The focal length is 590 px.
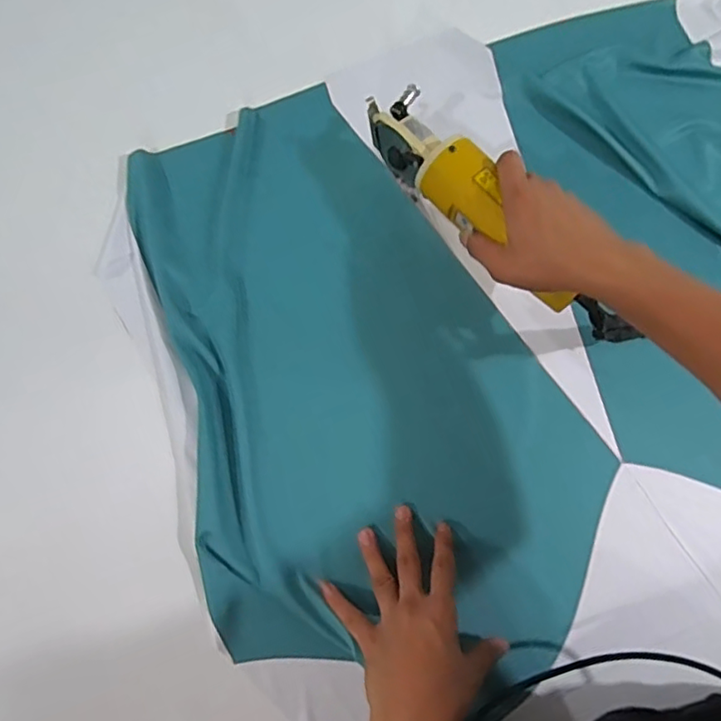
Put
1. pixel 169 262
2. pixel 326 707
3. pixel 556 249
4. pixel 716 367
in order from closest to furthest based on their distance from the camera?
pixel 716 367 → pixel 556 249 → pixel 326 707 → pixel 169 262

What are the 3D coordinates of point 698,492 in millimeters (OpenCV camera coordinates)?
(310, 122, 542)

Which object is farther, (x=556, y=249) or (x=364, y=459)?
(x=364, y=459)

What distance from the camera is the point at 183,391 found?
535mm

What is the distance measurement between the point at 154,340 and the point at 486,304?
1.030ft

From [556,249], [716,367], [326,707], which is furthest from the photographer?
[326,707]

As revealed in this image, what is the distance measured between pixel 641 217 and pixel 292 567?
0.483 metres

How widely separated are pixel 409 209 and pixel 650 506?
0.357 metres

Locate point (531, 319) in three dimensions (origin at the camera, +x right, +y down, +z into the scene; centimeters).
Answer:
(16.4, -3.9, 56.7)

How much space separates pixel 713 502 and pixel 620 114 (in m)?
0.393

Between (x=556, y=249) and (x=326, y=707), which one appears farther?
(x=326, y=707)

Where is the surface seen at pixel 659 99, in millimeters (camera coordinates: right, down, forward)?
(312, -273, 617)

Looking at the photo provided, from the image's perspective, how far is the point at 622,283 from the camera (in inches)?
16.14

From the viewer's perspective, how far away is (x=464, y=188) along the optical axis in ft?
1.626

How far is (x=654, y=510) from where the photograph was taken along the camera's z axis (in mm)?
542

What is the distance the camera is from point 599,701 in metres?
0.500

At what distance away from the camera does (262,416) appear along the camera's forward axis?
1.746 ft

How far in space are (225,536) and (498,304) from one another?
12.89 inches

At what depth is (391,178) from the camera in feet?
1.911

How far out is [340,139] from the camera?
59.5 cm

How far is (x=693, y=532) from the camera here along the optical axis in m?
0.539

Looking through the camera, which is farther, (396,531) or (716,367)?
(396,531)

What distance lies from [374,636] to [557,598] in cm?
17.6
